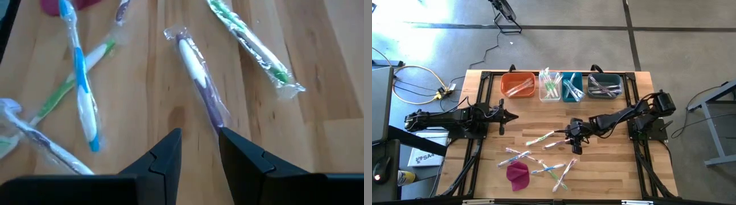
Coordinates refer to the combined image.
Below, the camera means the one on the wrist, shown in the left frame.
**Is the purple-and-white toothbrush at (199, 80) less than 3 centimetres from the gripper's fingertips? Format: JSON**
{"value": false}

